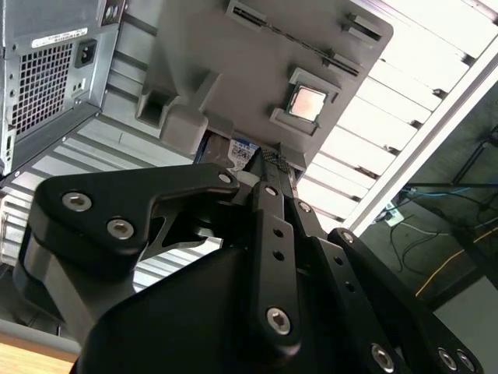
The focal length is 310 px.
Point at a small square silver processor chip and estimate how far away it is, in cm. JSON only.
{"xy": [306, 104], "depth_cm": 33.6}
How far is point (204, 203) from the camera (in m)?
0.105
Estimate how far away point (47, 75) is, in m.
0.252
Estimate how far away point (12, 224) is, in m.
0.477
